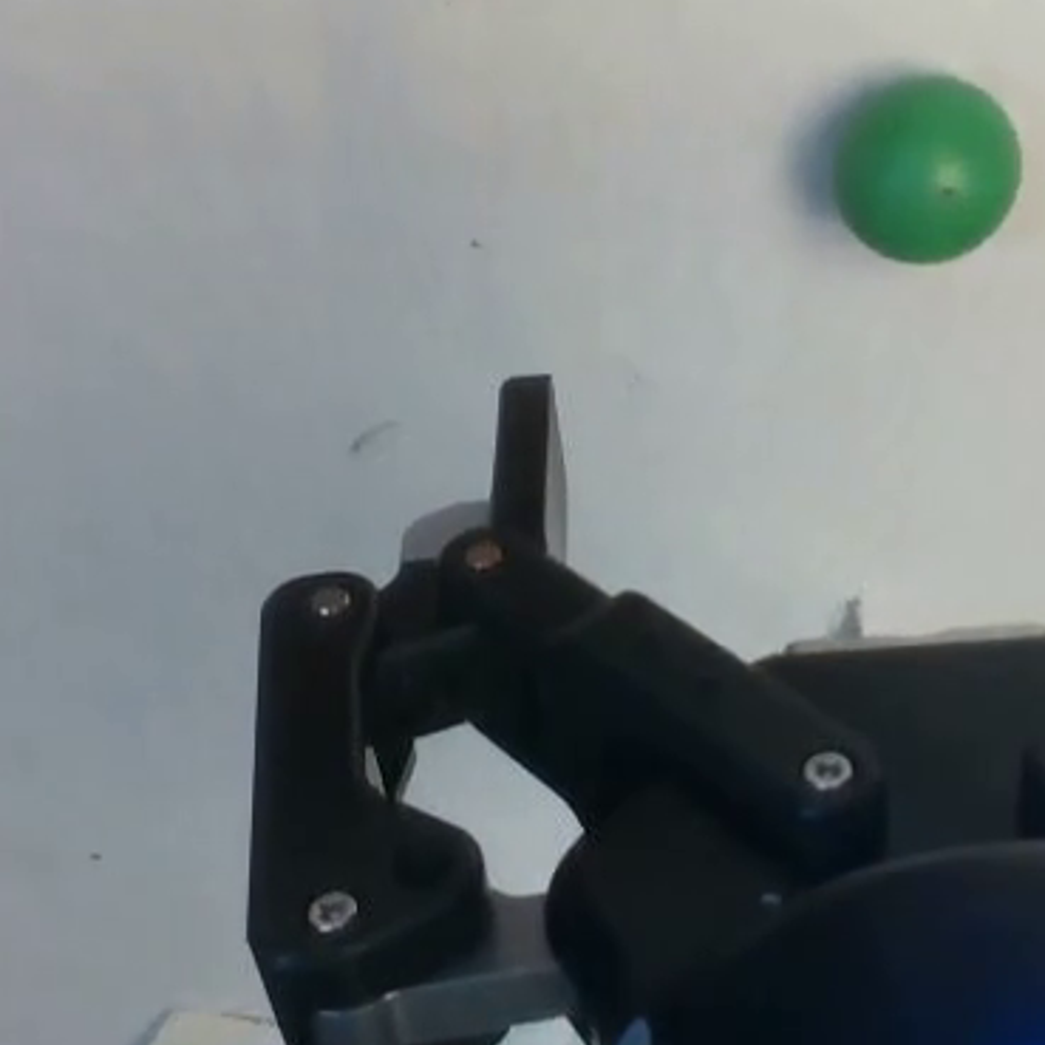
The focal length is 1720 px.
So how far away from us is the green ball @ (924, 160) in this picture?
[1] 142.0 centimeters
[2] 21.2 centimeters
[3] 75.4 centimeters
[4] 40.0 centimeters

4

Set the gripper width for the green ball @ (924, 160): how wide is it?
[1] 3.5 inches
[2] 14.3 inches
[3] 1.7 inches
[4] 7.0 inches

3

